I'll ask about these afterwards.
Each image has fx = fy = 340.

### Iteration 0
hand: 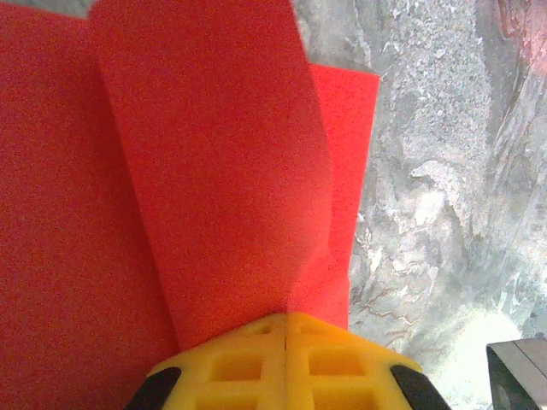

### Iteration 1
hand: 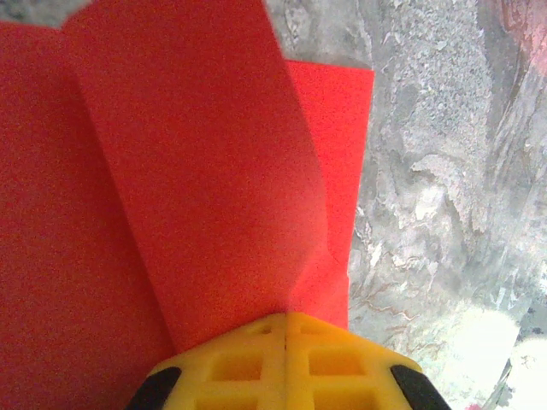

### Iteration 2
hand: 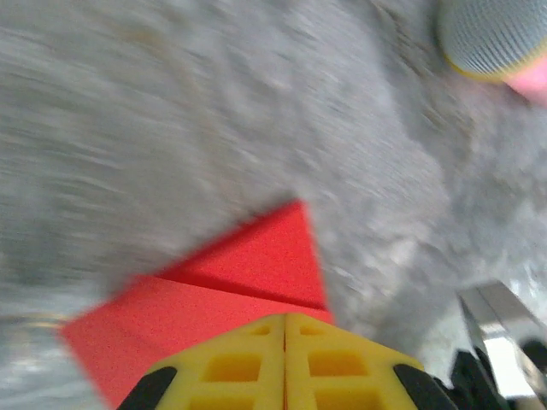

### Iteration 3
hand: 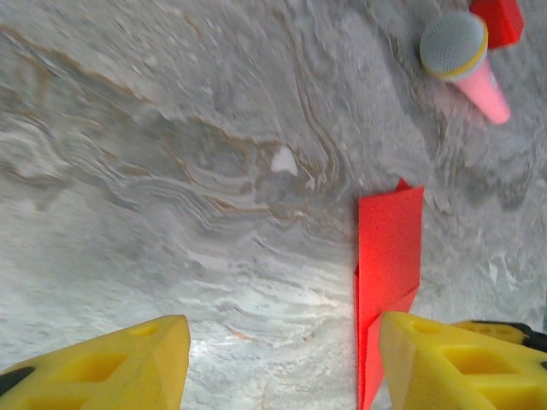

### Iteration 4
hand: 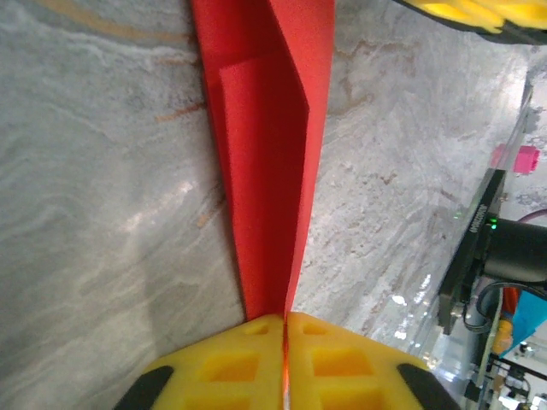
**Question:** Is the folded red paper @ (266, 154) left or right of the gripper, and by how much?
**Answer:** 4 mm left.

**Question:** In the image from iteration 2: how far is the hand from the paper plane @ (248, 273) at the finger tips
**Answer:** 44 mm.

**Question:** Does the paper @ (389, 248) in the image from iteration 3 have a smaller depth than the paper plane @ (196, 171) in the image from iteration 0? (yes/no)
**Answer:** No.

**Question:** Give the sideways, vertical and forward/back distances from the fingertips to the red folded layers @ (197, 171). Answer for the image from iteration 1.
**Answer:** 16 mm left / 50 mm up / 10 mm back.

